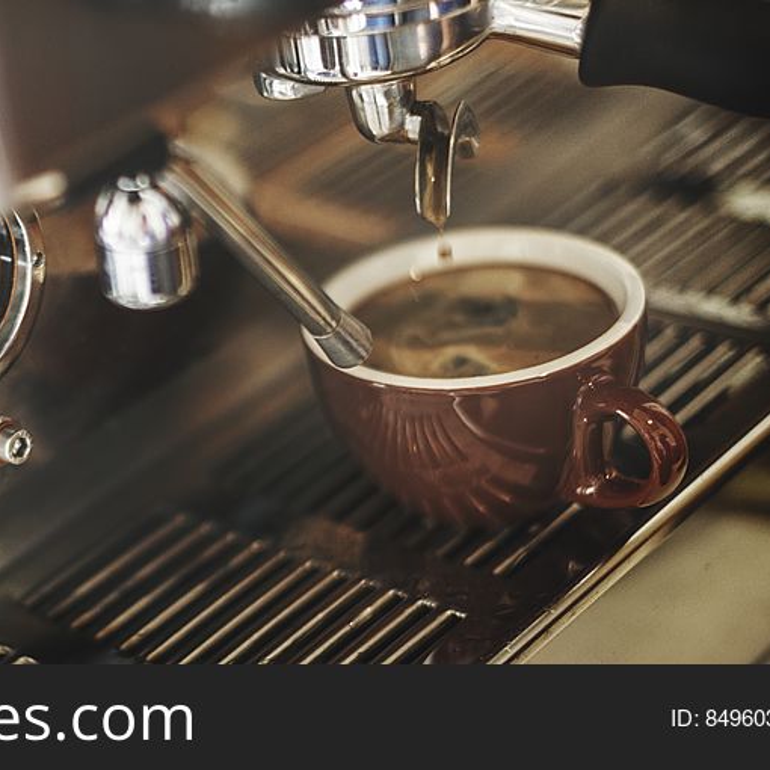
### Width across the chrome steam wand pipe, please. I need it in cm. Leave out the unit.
1.1

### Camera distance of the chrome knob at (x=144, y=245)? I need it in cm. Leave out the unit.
66.3

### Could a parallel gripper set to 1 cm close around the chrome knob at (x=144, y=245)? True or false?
False

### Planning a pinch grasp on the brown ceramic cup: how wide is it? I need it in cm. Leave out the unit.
8.9

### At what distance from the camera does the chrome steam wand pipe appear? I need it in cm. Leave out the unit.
70.4

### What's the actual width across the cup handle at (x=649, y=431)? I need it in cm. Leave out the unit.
3.4

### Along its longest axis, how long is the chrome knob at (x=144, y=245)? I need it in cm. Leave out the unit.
3.6

